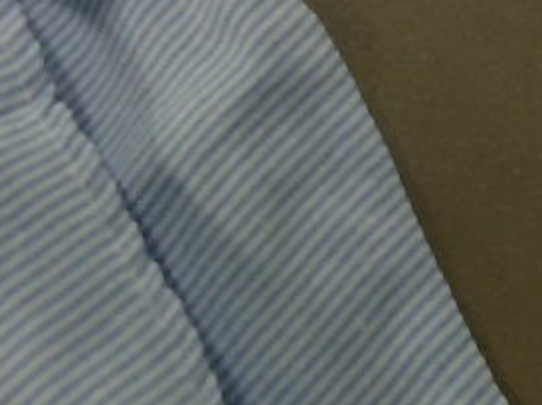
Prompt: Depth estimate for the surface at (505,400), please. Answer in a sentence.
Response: Seen from the camera, the surface at (505,400) lies at a depth of 0.156 metres.

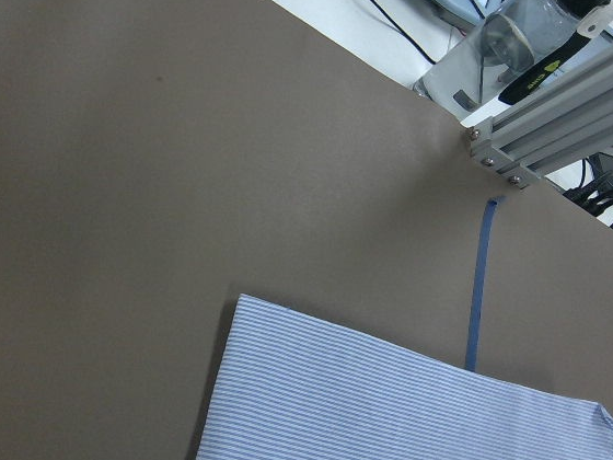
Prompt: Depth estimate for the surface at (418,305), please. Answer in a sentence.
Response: Seen from the camera, the surface at (418,305) lies at a depth of 0.364 metres.

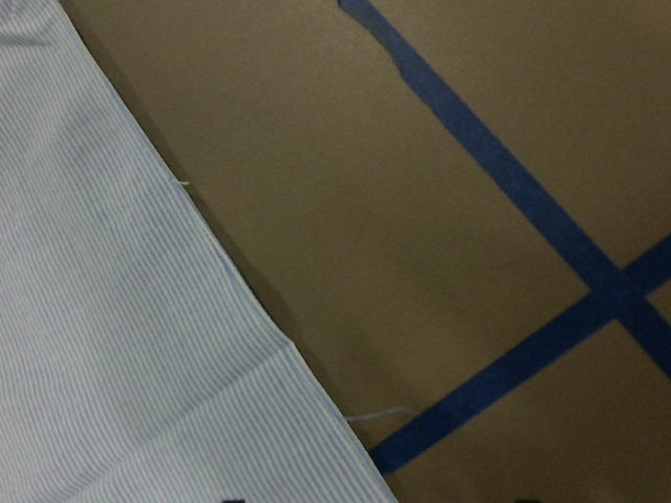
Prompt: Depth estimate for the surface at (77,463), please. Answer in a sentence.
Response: Seen from the camera, the surface at (77,463) lies at a depth of 0.198 metres.

